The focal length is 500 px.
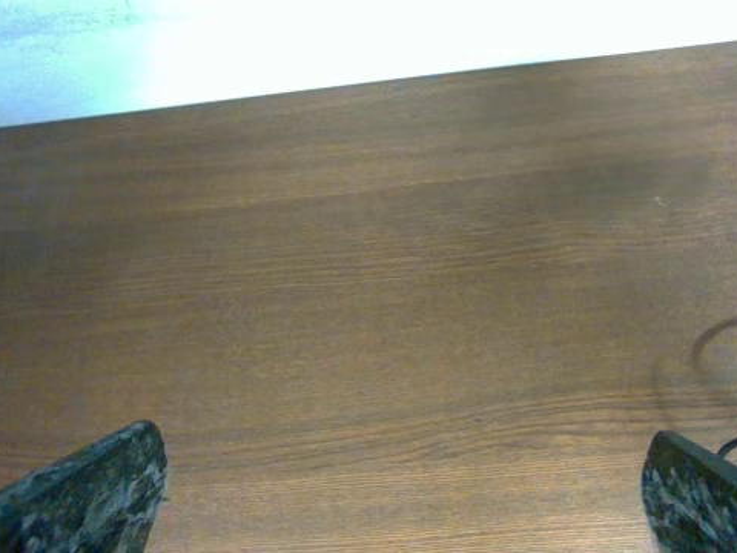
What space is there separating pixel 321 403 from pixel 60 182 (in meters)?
0.415

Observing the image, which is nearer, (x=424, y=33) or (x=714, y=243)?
(x=714, y=243)

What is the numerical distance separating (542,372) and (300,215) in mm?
294

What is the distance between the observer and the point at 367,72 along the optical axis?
58.3cm

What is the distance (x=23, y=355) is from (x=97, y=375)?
8.7 cm

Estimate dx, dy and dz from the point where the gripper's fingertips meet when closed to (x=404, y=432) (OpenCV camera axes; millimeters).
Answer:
(25, 104, 347)

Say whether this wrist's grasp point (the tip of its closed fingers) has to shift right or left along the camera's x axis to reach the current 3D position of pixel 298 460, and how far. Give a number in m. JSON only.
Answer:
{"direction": "left", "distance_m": 0.069}

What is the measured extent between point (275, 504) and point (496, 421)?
205 millimetres

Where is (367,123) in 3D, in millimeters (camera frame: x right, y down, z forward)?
(0, -175, 573)

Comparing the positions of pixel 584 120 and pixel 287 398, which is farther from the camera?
pixel 584 120

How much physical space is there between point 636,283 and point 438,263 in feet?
0.627

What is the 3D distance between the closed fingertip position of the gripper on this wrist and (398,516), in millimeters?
364

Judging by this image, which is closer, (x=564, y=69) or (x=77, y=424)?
(x=77, y=424)

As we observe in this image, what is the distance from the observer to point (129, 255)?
1.830 feet

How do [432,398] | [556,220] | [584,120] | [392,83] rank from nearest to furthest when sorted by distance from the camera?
[432,398] < [556,220] < [584,120] < [392,83]

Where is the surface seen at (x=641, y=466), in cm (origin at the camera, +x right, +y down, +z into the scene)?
(23.4, 16.3, 40.6)

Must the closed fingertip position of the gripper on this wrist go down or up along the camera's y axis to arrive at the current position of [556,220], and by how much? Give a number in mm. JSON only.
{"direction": "up", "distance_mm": 91}

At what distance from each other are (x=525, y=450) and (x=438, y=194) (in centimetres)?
26.7

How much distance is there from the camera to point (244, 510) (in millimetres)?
440

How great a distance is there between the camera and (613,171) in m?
0.501

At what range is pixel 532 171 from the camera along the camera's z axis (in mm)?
517

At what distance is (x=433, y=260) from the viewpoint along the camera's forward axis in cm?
49.8

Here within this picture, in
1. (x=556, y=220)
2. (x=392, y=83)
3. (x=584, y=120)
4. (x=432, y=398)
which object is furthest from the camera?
(x=392, y=83)

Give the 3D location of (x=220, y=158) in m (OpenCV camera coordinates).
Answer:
(-0.168, -0.134, 0.587)

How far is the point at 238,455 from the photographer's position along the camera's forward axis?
45.9 centimetres

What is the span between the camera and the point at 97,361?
51.7cm

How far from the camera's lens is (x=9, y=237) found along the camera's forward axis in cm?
59.2
